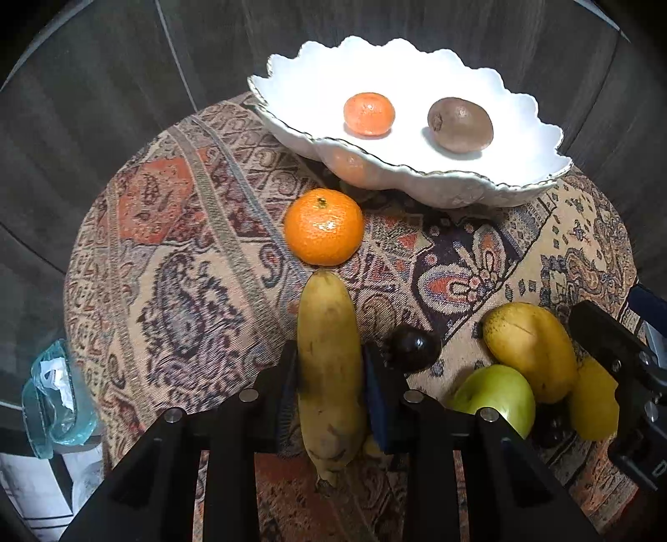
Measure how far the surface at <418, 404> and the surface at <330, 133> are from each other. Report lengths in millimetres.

Around 214 mm.

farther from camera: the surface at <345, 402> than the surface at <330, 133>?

Nope.

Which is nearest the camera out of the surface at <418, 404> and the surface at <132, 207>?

The surface at <418, 404>.

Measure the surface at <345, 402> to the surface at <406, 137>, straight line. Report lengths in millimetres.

Around 220 mm.

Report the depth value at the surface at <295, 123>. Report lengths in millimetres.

Around 176 mm.

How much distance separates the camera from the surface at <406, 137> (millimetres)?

Around 202 mm.

